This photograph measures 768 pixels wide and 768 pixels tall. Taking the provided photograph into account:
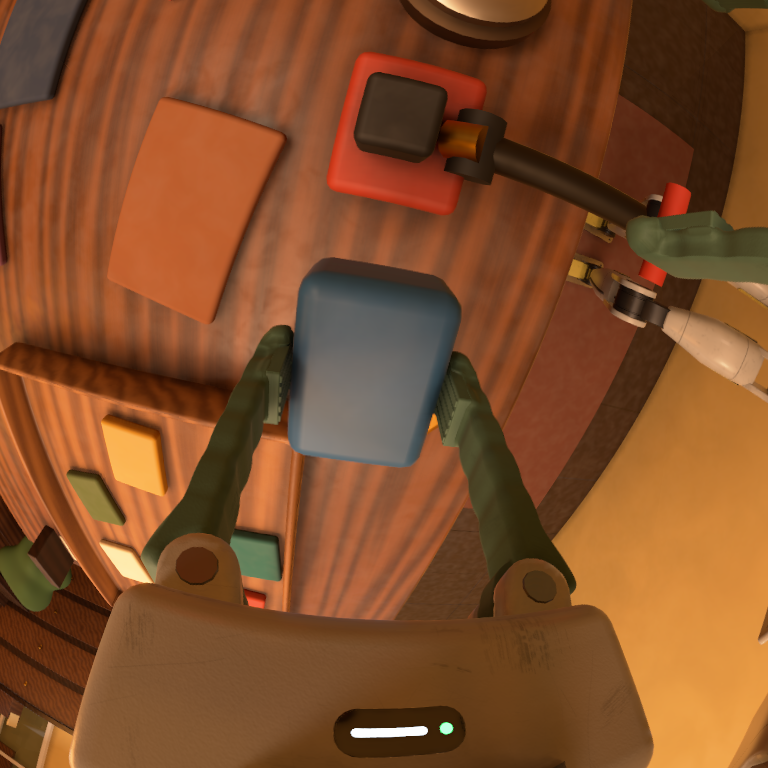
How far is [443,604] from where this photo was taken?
2.26 metres

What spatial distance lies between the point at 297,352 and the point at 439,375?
6.2cm

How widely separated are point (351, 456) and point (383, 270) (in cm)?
9.0

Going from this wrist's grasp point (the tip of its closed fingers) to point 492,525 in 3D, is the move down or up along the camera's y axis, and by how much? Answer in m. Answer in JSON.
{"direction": "down", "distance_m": 0.050}

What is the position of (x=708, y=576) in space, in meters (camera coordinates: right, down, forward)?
(1.224, 0.726, 0.829)

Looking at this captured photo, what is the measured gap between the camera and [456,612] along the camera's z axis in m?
2.35

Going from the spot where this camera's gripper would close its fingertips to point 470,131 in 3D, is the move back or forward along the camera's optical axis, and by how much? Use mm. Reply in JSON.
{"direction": "forward", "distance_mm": 53}

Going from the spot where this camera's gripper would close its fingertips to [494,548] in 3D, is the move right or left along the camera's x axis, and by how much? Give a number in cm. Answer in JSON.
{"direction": "right", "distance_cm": 4.2}

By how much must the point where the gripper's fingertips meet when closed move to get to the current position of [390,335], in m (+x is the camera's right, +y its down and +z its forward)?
(0.011, -0.013, -0.032)

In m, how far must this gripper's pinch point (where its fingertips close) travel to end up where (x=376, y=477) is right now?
0.40

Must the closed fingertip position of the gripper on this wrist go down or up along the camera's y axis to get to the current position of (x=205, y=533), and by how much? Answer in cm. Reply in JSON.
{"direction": "down", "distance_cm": 4.1}

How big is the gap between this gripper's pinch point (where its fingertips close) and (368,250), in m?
0.25

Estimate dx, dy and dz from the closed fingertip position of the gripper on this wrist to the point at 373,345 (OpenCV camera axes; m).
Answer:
(0.004, -0.009, -0.030)

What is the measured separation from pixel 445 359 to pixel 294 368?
0.07 m

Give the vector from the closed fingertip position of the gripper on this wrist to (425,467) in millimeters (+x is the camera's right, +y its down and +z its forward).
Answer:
(72, 134, 364)

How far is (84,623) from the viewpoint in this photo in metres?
1.56

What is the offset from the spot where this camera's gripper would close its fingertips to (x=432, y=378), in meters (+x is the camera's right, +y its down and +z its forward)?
(0.030, 0.005, -0.021)

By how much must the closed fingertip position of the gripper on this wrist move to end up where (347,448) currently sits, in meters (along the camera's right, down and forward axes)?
(-0.009, 0.038, -0.004)

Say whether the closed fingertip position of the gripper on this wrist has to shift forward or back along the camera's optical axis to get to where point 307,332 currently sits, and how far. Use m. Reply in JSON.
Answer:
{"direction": "back", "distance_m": 0.033}

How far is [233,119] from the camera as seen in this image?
28.1 centimetres
